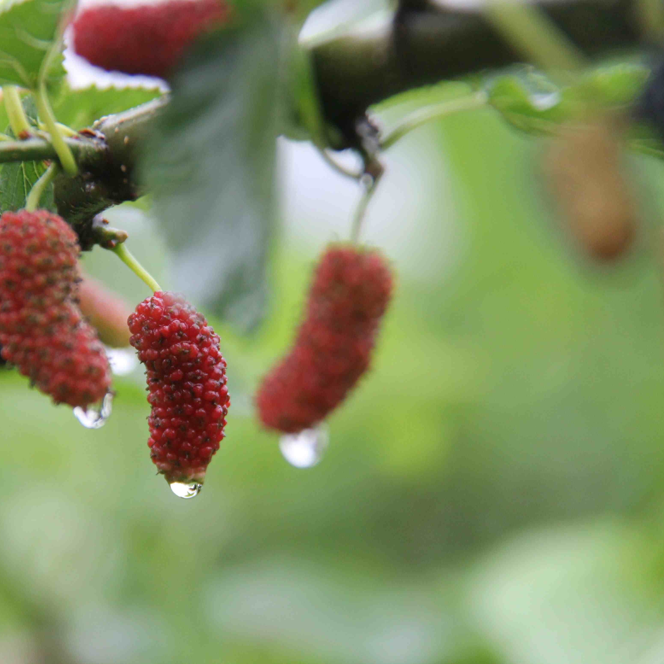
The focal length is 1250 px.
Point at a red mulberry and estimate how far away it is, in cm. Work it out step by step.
Location: (180, 384)
Edge pixels: (168, 293), (196, 490)
Apparent size = √((196 - 168)² + (490 - 293)²) = 199 px
Physical size ≈ 2.6 cm
Distance from the camera = focal length × physical size / apparent size = 1250 × 2.6 / 199 = 16.3 cm
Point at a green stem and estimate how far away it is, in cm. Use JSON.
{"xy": [8, 150], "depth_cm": 16.4}
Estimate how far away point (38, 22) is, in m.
0.154
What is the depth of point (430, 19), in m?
0.148
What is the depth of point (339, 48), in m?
0.157
